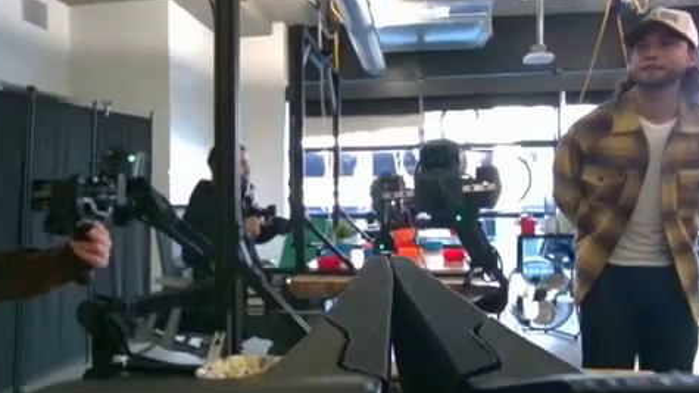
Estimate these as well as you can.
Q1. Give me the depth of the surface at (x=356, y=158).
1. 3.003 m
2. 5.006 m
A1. 2

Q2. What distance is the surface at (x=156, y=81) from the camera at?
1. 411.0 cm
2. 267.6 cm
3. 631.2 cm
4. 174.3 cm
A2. 1

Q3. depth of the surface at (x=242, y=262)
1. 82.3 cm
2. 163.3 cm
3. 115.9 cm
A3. 1

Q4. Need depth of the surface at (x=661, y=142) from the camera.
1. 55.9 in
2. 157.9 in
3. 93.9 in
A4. 1

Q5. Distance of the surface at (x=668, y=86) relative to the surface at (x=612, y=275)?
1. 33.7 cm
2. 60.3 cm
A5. 2

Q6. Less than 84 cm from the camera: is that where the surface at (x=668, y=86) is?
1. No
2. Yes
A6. 1

